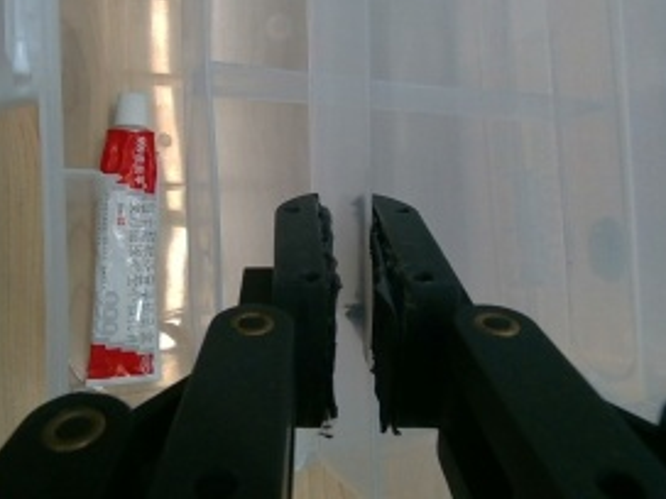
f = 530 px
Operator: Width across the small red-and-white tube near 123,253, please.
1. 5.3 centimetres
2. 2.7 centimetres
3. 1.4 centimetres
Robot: 2
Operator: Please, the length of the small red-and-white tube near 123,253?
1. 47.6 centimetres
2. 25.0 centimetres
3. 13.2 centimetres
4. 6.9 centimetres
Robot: 3
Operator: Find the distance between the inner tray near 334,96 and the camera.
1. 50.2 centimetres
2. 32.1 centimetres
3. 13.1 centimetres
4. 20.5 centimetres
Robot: 3
